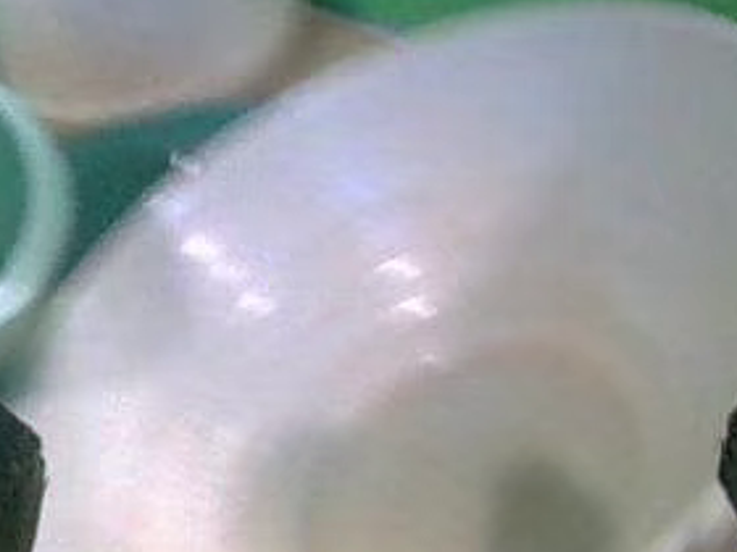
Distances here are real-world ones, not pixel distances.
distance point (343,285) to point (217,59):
12.8cm
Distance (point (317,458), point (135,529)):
4.3cm
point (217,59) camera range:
34.2cm
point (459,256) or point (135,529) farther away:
point (459,256)
